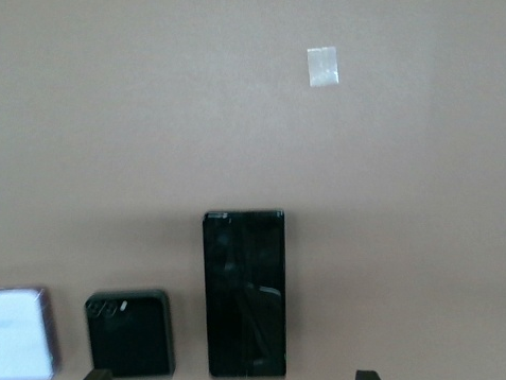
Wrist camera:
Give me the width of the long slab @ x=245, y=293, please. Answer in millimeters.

approximately 69mm

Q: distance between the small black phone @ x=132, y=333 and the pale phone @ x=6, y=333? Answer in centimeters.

approximately 11.3cm

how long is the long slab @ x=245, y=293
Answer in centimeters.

approximately 15.5cm

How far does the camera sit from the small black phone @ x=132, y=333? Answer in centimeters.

approximately 37.4cm

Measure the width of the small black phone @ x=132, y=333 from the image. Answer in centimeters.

approximately 7.5cm

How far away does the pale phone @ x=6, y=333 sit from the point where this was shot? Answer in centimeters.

approximately 37.1cm

